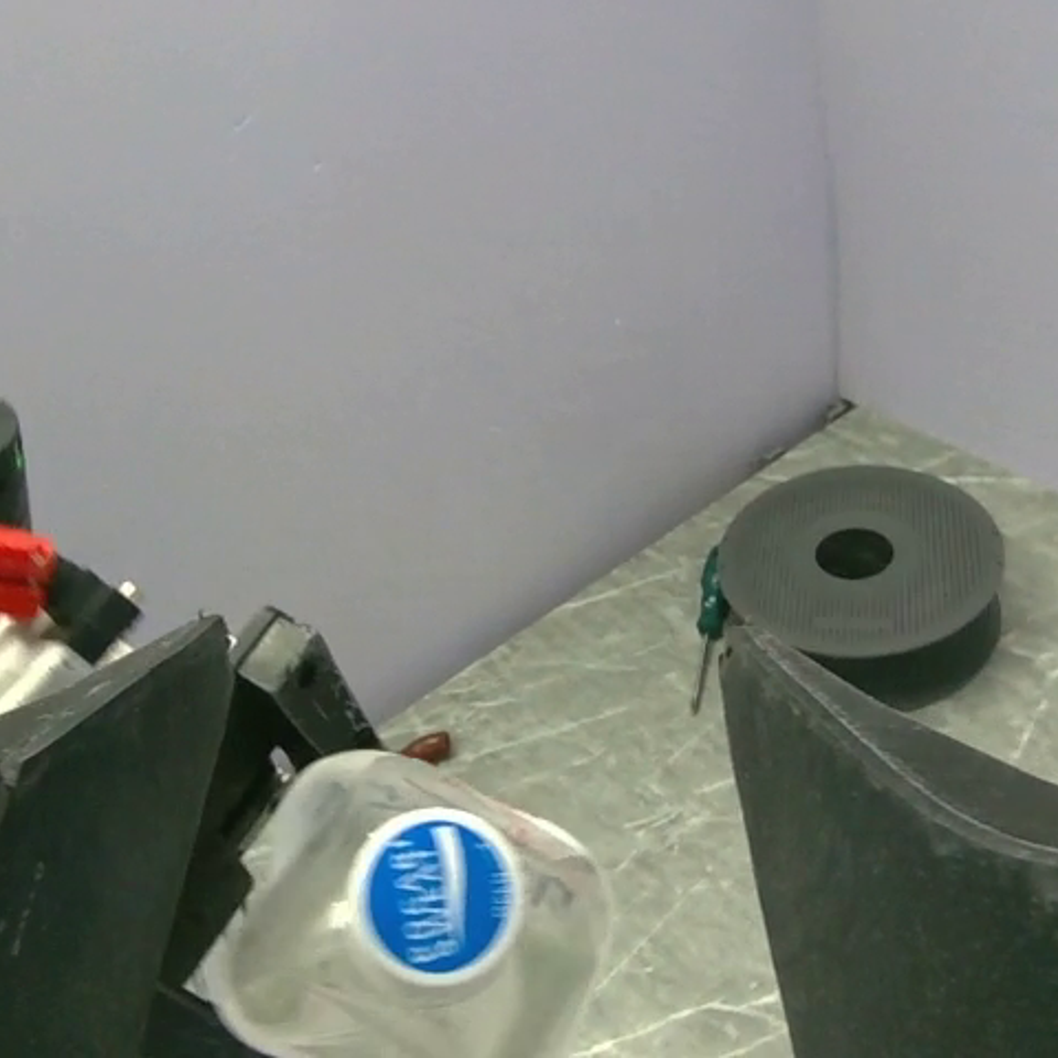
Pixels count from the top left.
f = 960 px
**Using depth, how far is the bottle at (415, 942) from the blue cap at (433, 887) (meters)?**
~0.011 meters

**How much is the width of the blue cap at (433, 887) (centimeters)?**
~2.9 centimeters

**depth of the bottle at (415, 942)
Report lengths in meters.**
~0.166 meters

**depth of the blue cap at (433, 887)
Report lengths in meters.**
~0.164 meters

